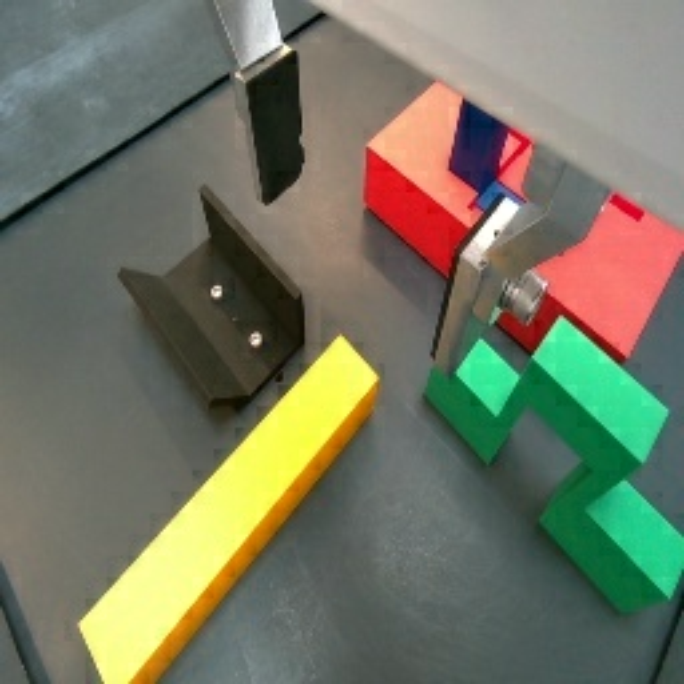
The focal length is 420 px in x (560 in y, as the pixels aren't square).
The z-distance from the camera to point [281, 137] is 0.166 m.
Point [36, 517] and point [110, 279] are 0.156 m apart.
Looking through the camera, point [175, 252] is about 0.377 m away.
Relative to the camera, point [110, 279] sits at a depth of 0.365 m.
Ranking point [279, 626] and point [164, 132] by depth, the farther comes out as point [164, 132].
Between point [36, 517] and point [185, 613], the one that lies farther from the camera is point [36, 517].
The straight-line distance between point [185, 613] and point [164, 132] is 0.374 m.
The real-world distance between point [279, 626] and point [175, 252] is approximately 0.254 m.
